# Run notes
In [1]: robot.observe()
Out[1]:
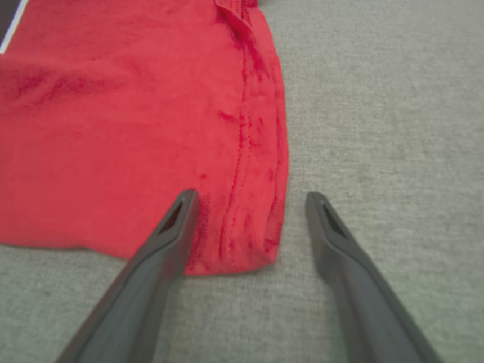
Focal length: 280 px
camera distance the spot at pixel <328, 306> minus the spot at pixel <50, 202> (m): -0.029
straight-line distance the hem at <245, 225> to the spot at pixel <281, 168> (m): 0.027
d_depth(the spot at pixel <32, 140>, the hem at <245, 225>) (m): 0.036
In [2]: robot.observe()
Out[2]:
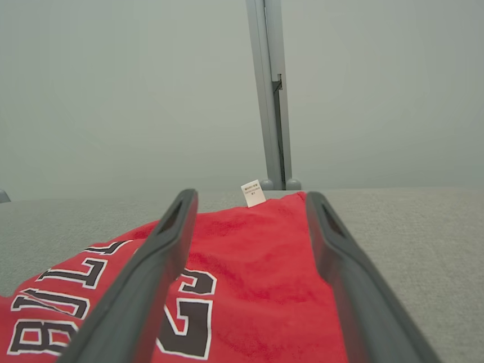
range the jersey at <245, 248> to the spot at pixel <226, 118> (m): 0.447
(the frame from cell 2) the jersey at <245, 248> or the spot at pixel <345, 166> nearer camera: jersey at <245, 248>
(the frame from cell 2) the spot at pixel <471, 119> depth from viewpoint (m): 0.537
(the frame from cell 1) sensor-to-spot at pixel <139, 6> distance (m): 0.180
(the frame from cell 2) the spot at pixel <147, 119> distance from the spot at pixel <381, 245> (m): 0.628
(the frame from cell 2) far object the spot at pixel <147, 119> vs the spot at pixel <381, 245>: spot at pixel <147, 119>
